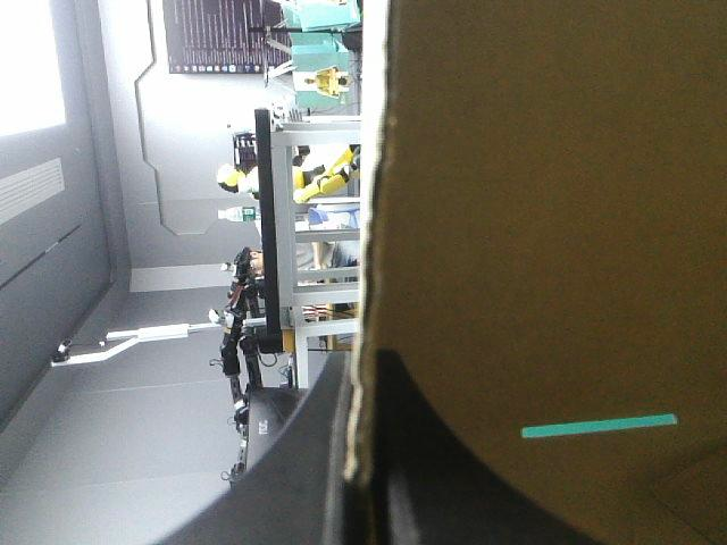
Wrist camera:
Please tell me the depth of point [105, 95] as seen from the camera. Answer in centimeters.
approx. 496.6 cm
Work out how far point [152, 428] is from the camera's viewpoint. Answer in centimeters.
approx. 389.5 cm
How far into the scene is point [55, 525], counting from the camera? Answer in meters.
approx. 3.257 m
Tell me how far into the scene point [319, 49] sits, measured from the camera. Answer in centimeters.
approx. 339.0 cm
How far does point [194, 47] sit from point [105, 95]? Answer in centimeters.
approx. 89.4 cm
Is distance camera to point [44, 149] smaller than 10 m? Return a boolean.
true
